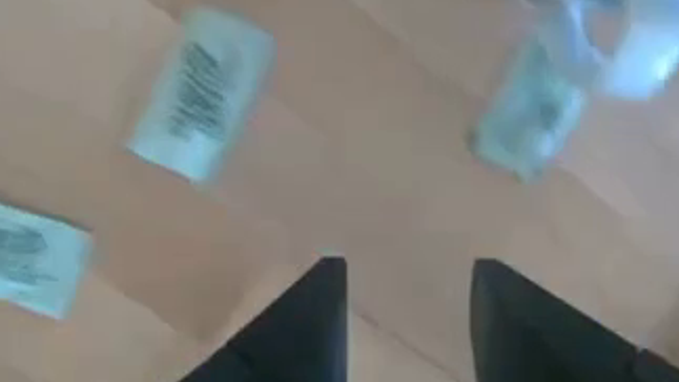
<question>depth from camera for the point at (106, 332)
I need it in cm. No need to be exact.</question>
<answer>Estimated at 25 centimeters.</answer>
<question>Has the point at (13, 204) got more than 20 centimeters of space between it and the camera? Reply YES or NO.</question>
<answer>YES.</answer>
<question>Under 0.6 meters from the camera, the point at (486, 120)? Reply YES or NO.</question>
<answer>YES.</answer>
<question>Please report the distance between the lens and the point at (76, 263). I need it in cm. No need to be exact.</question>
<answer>I'd say 25 centimeters.</answer>
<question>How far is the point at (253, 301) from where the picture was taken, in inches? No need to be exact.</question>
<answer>The camera is 10 inches from the point at (253, 301).</answer>
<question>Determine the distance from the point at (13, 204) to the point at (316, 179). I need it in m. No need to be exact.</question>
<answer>Best guess: 0.11 meters.</answer>
